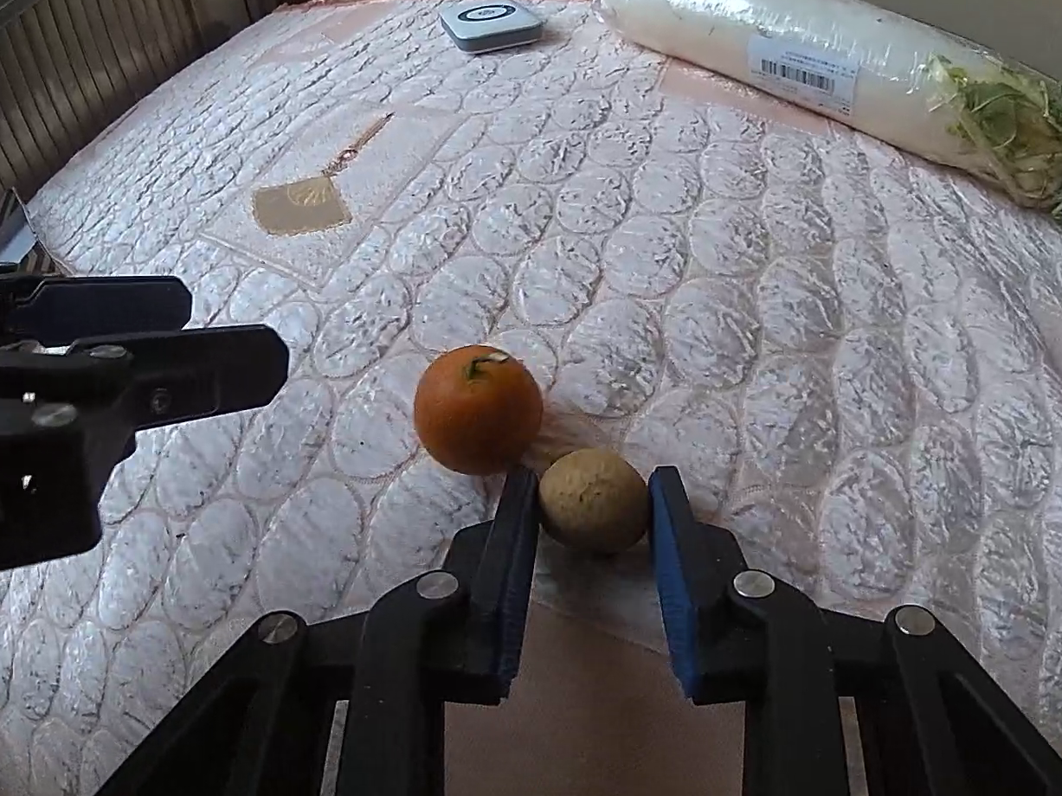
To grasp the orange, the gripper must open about 3.2 cm.
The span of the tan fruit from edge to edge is 2.3 cm.
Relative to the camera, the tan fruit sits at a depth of 10.7 cm.
